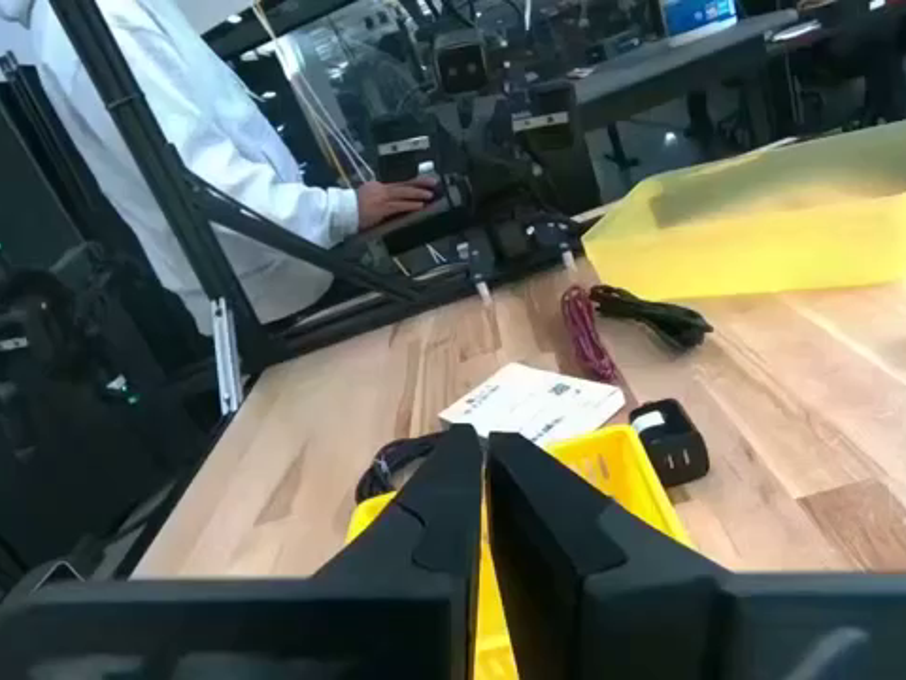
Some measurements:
(1) What lateral offset separates the yellow basket at (x=604, y=454) from the gripper's fingertips (cm)?
Solution: 8.1 cm to the right
(2) Need the vertical delta between the gripper's pointing axis and the yellow basket at (x=604, y=454) in tool coordinates. [cm]
Solution: 10.9 cm down
(3) How far does the arm still need to advance before the fingertips are even with the yellow basket at (x=604, y=454) (cm)?
Solution: roughly 18.2 cm
